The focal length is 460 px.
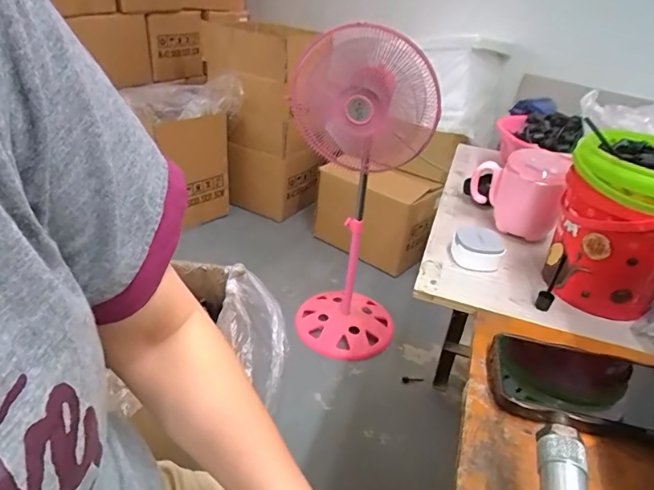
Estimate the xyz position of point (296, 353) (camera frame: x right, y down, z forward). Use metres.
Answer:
(-0.090, 0.314, 1.341)

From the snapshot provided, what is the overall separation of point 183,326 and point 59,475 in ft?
0.44

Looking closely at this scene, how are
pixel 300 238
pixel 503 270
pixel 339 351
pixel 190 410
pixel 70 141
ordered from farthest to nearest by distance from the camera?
pixel 300 238 > pixel 339 351 > pixel 503 270 > pixel 190 410 > pixel 70 141

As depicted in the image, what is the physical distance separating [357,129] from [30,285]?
0.92 m

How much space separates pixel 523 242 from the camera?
22.15 inches

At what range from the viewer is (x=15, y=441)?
161 millimetres

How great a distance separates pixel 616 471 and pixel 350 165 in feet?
2.87

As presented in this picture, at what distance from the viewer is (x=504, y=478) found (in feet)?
0.99

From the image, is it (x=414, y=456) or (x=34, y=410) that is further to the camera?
(x=414, y=456)

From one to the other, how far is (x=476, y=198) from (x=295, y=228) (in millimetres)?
1349

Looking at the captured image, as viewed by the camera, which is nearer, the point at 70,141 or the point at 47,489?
the point at 47,489

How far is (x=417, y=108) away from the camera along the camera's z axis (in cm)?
106.4

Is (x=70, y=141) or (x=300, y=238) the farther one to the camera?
(x=300, y=238)

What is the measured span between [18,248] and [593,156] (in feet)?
1.46

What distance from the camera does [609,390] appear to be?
0.50 m

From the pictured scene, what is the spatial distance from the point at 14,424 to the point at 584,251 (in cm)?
45.5

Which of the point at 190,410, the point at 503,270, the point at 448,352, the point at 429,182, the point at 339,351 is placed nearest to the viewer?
the point at 190,410

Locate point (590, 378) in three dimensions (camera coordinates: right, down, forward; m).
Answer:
(0.286, 0.145, 0.501)

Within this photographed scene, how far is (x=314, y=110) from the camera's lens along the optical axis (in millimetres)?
1065

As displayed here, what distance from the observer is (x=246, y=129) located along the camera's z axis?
1.84m

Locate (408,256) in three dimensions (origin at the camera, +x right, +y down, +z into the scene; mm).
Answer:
(295, 42, 1671)

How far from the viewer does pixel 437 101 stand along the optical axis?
977mm

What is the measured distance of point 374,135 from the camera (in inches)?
43.15
